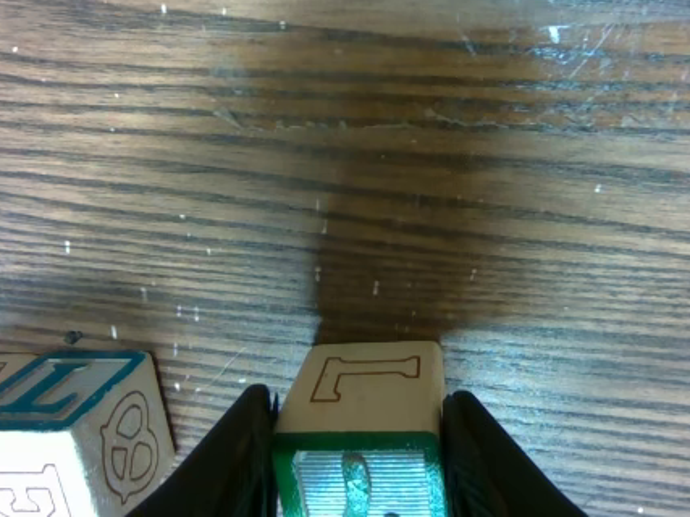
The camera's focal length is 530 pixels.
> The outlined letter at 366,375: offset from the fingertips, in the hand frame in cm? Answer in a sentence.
To bring the fingertips to the outlined letter at 366,375, the gripper must move 0.2cm to the left, 0.3cm up and 0.8cm forward.
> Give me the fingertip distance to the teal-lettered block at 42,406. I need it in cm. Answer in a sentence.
The distance from the fingertips to the teal-lettered block at 42,406 is 6.9cm.
